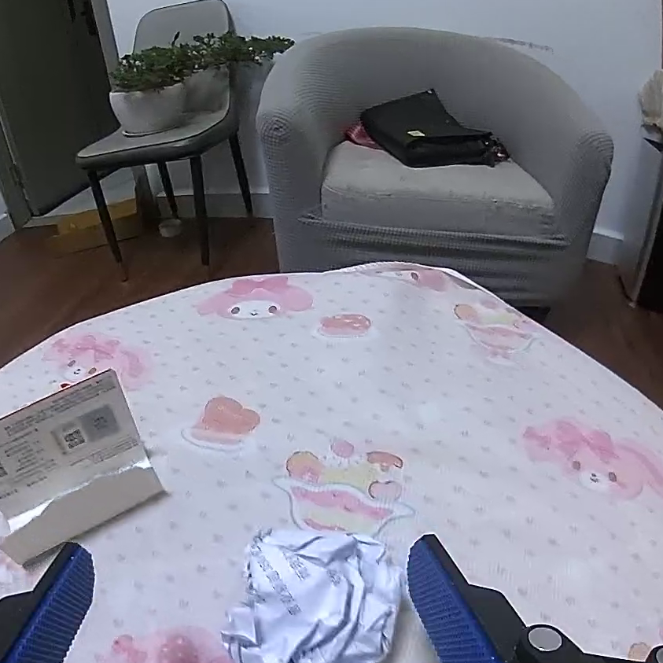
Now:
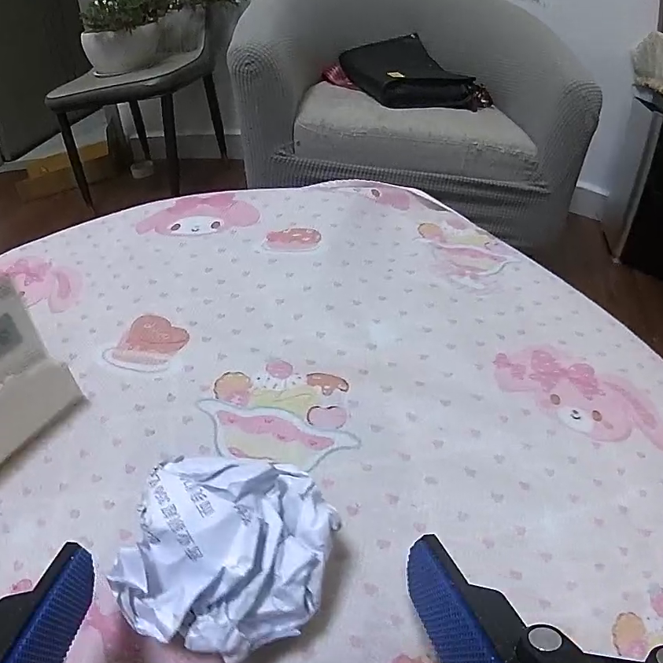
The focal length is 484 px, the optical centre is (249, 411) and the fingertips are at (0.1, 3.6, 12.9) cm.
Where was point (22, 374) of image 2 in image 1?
[116, 456]
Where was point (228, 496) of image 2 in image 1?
[319, 563]
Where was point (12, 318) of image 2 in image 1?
[111, 409]
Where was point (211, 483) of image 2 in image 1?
[304, 552]
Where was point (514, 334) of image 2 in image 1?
[541, 408]
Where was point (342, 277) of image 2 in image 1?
[391, 361]
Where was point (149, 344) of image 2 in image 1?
[223, 424]
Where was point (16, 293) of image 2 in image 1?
[118, 388]
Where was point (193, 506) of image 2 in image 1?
[293, 572]
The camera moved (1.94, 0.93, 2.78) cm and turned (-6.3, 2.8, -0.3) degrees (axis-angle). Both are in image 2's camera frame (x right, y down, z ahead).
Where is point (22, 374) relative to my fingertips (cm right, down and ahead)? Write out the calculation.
Match in image 1: (116, 456)
Lens distortion: too large to triangulate
Depth ~ 16.6 cm
Right of the camera ~ -8.5 cm
Down from the camera ~ -1.4 cm
From the fingertips = (right, down, depth) - fingertips = (-8.5, -1.4, 16.6) - (0.1, 3.6, 12.9) = (-8.6, -5.0, 3.7) cm
Between the fingers? no
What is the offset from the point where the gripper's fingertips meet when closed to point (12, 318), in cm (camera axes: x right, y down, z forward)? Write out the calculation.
Match in image 1: (111, 409)
Lens distortion: too large to triangulate
Depth ~ 16.4 cm
Right of the camera ~ -8.9 cm
Down from the camera ~ -3.5 cm
From the fingertips = (right, down, depth) - fingertips = (-8.9, -3.5, 16.4) - (0.1, 3.6, 12.9) = (-9.0, -7.1, 3.5) cm
Between the fingers? no
